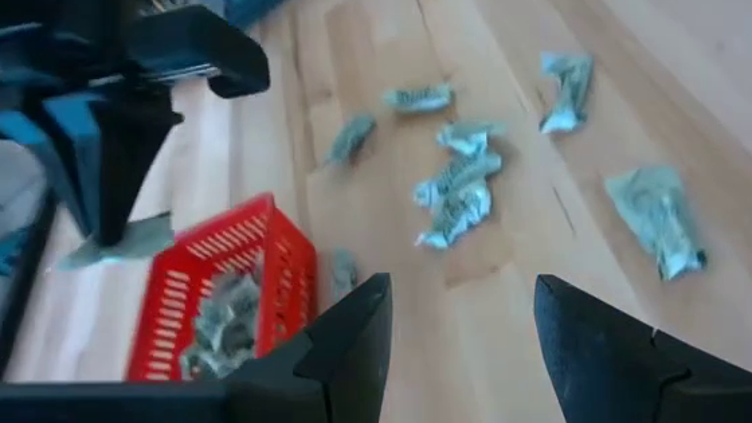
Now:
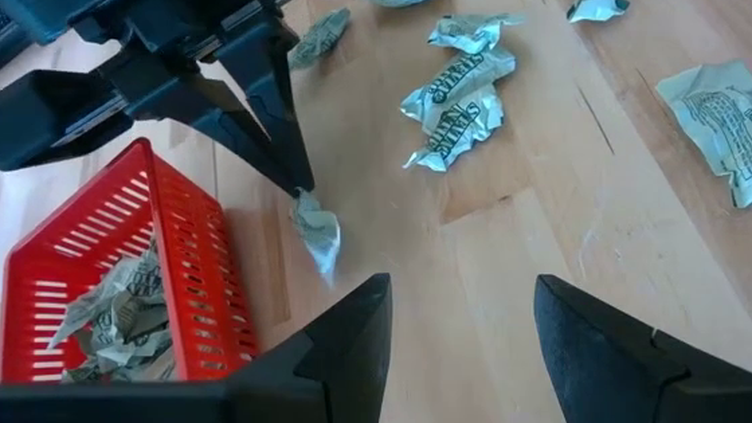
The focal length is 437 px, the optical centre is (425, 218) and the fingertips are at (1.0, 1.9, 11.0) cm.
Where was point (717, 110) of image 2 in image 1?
[647, 204]
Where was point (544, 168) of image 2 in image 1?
[523, 246]
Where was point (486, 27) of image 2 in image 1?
[477, 134]
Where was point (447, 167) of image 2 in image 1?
[448, 245]
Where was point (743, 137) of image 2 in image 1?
[666, 225]
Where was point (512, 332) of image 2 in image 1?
[496, 376]
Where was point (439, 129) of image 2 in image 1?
[442, 214]
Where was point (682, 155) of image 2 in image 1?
[624, 237]
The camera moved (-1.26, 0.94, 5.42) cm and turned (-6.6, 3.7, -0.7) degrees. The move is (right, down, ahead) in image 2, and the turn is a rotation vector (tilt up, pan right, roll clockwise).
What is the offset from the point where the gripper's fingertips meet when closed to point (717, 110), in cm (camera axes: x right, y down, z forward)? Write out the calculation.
Same point in image 1: (647, 204)
Lens distortion: small
With the camera's turn undone = (647, 204) rotated by (6.6, -3.7, 0.7) degrees = (615, 157)
Parallax in x = 615 − 717 = -102 px
Pixels from centre = 615 − 425 = 190 px
Depth = (focal length × move right − pixels from centre × move ahead) / parallax = (437 × (-1.26) − 190 × 5.42) / (-102) = (-550.62 − 1029.8) / (-102) = -1580.42 / (-102) = 15.5 cm
Right of the camera ≈ 10.5 cm
Down from the camera ≈ -3.9 cm
Offset = (right, down, depth) − fingertips = (10.5, -3.9, 15.5) − (1.0, 1.9, 11.0) = (9.5, -5.8, 4.5) cm
Between the fingers? no
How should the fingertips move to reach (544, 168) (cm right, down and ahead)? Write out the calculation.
Same point in image 1: (523, 246)
Lens distortion: small
With the camera's turn undone = (523, 246) rotated by (6.6, -3.7, 0.7) degrees = (494, 197)
Parallax in x = 494 − 544 = -50 px
Pixels from centre = 494 − 425 = 69 px
Depth = (focal length × move right − pixels from centre × move ahead) / parallax = (437 × (-1.26) − 69 × 5.42) / (-50) = (-550.62 − 373.98) / (-50) = -924.6 / (-50) = 18.5 cm
Right of the camera = (x − centre x) × depth / focal length = (544 − 425) × 18.5 / 437 = 5.0 cm
Down from the camera = (y − centre y) × depth / focal length = (168 − 218) × 18.5 / 437 = -2.1 cm
Offset = (right, down, depth) − fingertips = (5.0, -2.1, 18.5) − (1.0, 1.9, 11.0) = (4.0, -4.0, 7.5) cm
Between the fingers? no
